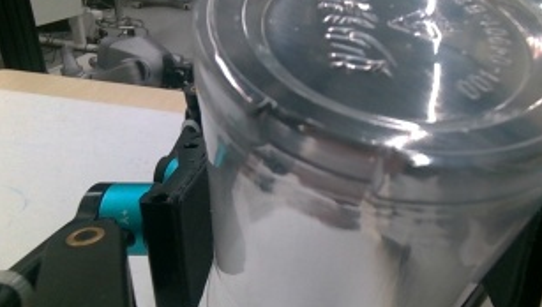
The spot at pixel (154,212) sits 3.1 inches from the camera.
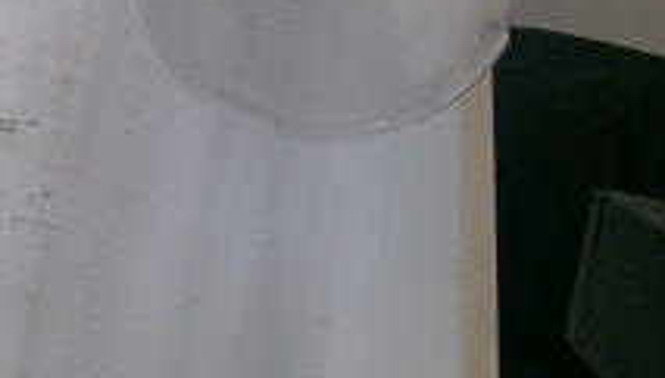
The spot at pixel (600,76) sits 16.4 inches from the camera.
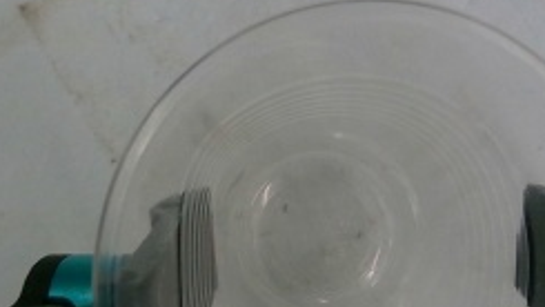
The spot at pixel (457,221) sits 6.5 inches from the camera.
